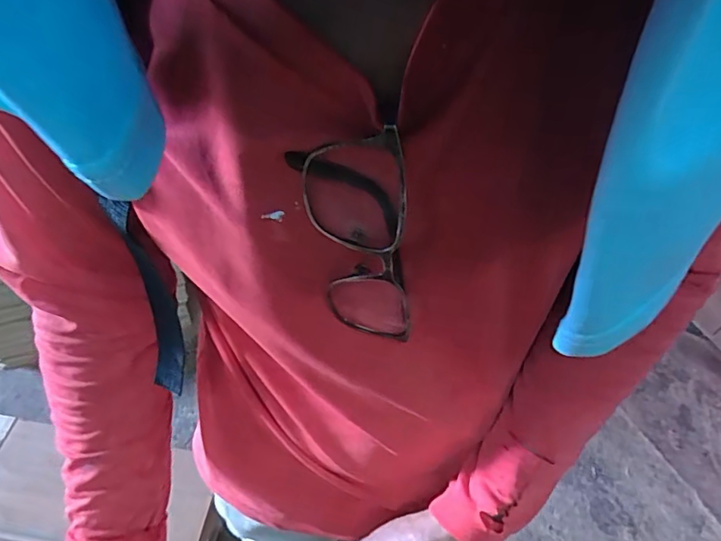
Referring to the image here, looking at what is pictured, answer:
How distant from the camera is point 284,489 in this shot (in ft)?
1.50

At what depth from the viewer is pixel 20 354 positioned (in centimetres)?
140.5

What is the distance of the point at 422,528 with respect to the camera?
38.1 cm

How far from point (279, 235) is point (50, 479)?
3.763ft

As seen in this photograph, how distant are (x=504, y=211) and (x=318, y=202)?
81 millimetres

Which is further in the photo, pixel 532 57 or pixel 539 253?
pixel 539 253

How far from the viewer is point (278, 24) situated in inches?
7.22

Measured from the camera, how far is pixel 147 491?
1.345 ft

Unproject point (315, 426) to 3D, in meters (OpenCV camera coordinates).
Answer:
(-0.032, 0.111, 0.375)

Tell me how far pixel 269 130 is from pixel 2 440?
46.38 inches

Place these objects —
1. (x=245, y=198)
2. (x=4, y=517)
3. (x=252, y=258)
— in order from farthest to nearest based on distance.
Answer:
1. (x=4, y=517)
2. (x=252, y=258)
3. (x=245, y=198)

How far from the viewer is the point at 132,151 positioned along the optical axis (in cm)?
16.5

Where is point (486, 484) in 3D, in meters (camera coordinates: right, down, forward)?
(0.088, 0.150, 0.370)

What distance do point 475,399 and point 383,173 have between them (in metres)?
0.20

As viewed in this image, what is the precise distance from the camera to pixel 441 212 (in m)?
0.23

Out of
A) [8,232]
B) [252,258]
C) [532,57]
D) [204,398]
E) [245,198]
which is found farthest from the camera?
[204,398]

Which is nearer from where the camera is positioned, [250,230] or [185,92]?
[185,92]

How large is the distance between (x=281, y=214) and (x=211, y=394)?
0.862 feet

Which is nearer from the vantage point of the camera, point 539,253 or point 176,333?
point 539,253

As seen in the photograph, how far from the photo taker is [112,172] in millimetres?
161

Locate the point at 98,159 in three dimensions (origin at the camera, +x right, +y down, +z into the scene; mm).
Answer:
(-77, -33, 155)

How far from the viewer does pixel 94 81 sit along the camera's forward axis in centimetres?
14.8

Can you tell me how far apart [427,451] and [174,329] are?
0.653 ft
